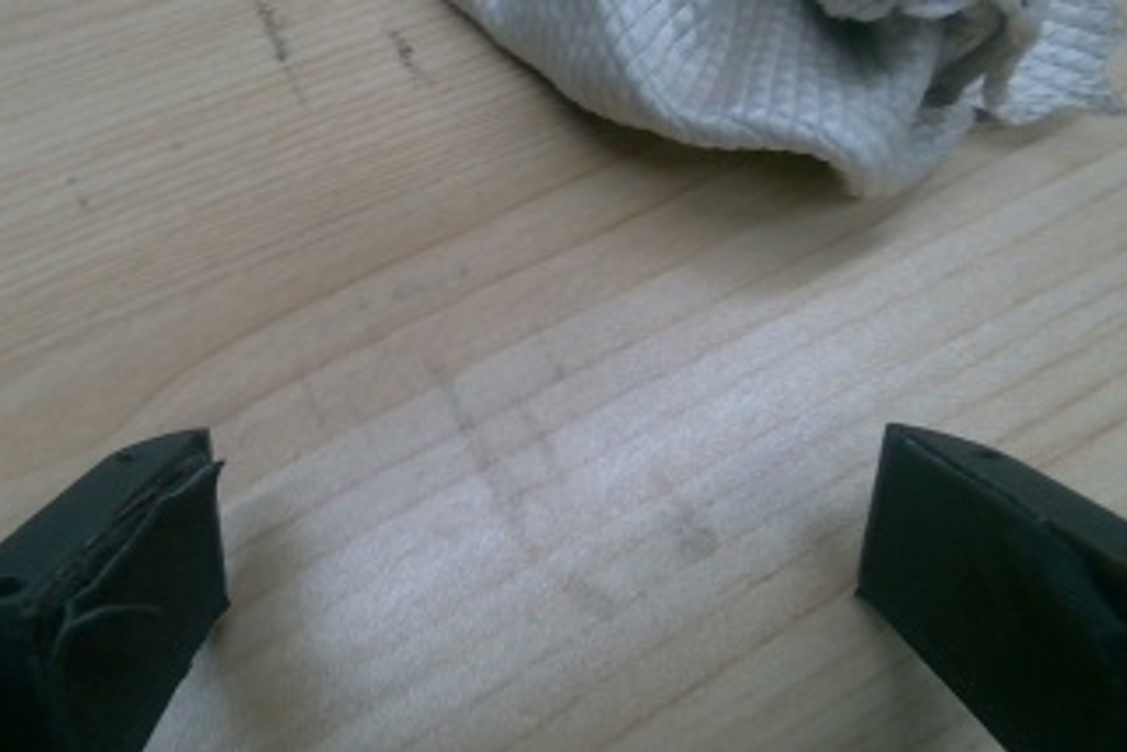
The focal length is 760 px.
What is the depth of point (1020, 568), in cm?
6.6
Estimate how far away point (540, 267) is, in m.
0.12
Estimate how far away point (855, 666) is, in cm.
9.6
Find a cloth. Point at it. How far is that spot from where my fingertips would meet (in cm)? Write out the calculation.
Where the fingertips would meet: pixel (527, 470), depth ≈ 11.4 cm
Cloth: pixel (806, 68), depth ≈ 10.5 cm
Forward = object depth − fingertip depth = 10.5 − 11.4 = -0.9 cm
Right of the fingertips ≈ 3.8 cm
Down from the fingertips ≈ -5.6 cm
Straight-line distance = √(forward² + right² + down²) = √((-0.9)² + 3.8² + (-5.6)²) = 6.8 cm
